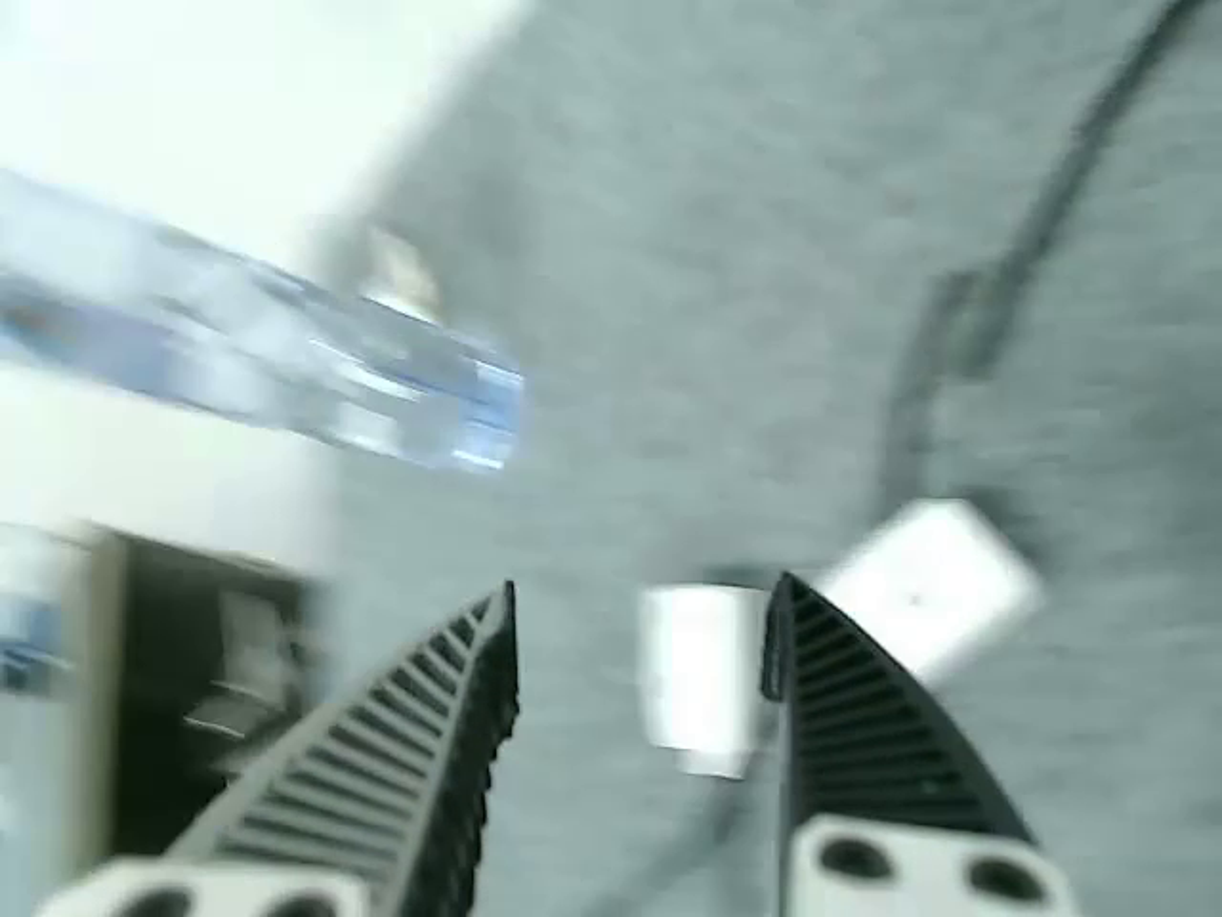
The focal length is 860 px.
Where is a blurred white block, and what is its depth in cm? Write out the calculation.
Pixel: (697, 677)
Endpoints: (693, 774), (704, 583)
Size in pixels = sqrt((704 - 693)^2 + (774 - 583)^2) = 191 px
Real size ≈ 6.3 cm
Depth = focal length * real size / size in pixels = 860 * 6.3 / 191 = 28.4 cm
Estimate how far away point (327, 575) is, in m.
0.488
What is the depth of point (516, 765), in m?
0.342
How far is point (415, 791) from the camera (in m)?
0.087
